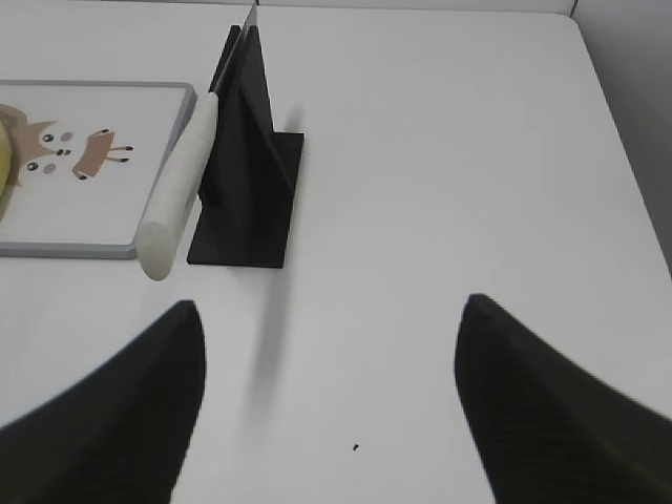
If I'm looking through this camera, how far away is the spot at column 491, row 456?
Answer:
4.0 inches.
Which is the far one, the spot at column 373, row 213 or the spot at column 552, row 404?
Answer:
The spot at column 373, row 213.
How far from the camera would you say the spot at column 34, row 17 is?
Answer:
25.8 inches.
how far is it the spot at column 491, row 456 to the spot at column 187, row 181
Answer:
9.0 inches.
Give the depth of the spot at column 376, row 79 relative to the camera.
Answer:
22.6 inches.
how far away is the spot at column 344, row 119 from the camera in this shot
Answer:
21.0 inches.
